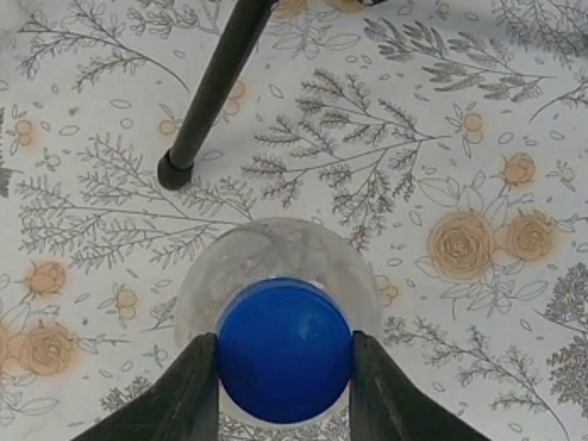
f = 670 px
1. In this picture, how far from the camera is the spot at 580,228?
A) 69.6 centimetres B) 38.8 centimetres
B) 38.8 centimetres
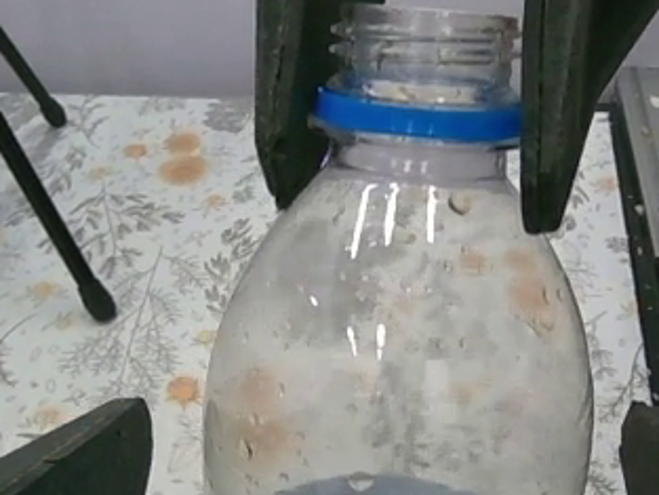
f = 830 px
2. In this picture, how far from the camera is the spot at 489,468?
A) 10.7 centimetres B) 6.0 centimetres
A) 10.7 centimetres
